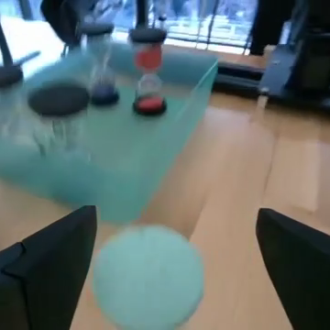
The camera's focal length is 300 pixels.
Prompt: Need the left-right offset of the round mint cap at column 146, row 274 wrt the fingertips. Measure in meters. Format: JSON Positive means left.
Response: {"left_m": 0.010}

